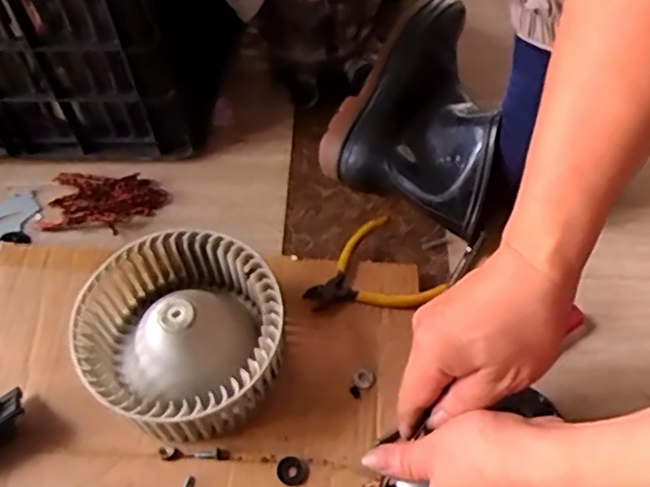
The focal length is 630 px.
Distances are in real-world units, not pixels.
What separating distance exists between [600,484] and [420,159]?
0.344 meters

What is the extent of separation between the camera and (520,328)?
337mm

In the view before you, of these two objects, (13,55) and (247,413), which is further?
(13,55)

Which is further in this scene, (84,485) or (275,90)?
(275,90)

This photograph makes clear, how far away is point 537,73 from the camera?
524 millimetres

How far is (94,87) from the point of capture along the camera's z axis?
607mm

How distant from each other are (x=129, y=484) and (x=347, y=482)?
15.2cm

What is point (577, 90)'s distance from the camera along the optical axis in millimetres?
335

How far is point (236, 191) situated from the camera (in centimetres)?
63.6

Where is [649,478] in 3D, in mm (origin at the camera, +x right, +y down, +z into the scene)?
(135, 97, 259)

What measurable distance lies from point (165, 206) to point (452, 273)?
0.282 m

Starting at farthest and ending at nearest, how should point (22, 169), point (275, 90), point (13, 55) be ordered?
point (275, 90)
point (22, 169)
point (13, 55)

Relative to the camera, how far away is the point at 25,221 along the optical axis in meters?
0.615

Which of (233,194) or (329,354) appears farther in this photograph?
(233,194)

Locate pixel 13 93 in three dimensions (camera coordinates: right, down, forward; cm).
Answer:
(-30.1, -14.5, 61.8)

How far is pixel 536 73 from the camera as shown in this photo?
0.524 meters

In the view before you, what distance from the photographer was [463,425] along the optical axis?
35.1 centimetres

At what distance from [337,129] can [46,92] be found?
0.905ft

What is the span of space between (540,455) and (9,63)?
1.816 feet

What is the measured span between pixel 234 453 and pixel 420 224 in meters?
0.271

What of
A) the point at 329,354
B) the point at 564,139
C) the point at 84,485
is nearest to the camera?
the point at 564,139

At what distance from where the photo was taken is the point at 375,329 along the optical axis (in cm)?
51.4

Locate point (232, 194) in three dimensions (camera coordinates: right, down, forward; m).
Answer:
(-0.093, -0.049, 0.633)
